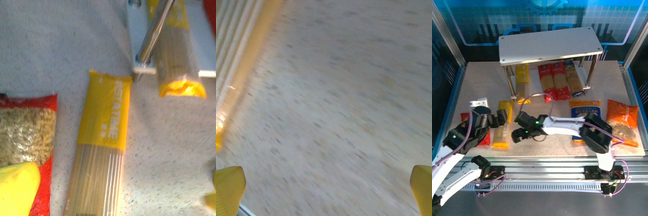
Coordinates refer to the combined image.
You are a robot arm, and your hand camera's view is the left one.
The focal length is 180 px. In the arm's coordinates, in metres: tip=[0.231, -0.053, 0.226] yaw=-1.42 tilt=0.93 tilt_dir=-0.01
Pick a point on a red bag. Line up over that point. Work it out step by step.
Red bag: pixel (11, 130)
Going straight down, the gripper lands at: (99, 183)
Error right in the image ≈ -0.132 m
Error up in the image ≈ 0.066 m
Image right, in the arm's axes = (cos(yaw), sin(yaw)) = (cos(-1.42), sin(-1.42)) = (0.150, -0.989)
Image up, in the arm's axes = (-sin(yaw), cos(yaw)) = (0.989, 0.150)
Move = error right × image right + error up × image up = -0.132 × (0.150, -0.989) + 0.066 × (0.989, 0.150) = (0.045, 0.140) m
Goal = tip + move = (0.231, -0.053) + (0.045, 0.140) = (0.276, 0.087) m
Distance to move = √(0.045² + 0.140²) = 0.147 m
Lined up to begin with (within 0.02 m)? 0.147 ≥ 0.02, so no
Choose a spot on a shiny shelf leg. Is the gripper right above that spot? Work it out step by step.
Shiny shelf leg: pixel (152, 34)
Going straight down, the gripper lands at: (99, 183)
Error right in the image ≈ 0.059 m
Error up in the image ≈ 0.201 m
Image right, in the arm's axes = (cos(yaw), sin(yaw)) = (cos(-1.42), sin(-1.42)) = (0.150, -0.989)
Image up, in the arm's axes = (-sin(yaw), cos(yaw)) = (0.989, 0.150)
Move = error right × image right + error up × image up = 0.059 × (0.150, -0.989) + 0.201 × (0.989, 0.150) = (0.208, -0.028) m
Goal = tip + move = (0.231, -0.053) + (0.208, -0.028) = (0.439, -0.081) m
Distance to move = √(0.208² + (-0.028)²) = 0.210 m
Lined up (within 0.02 m)? 0.210 ≥ 0.02, so no
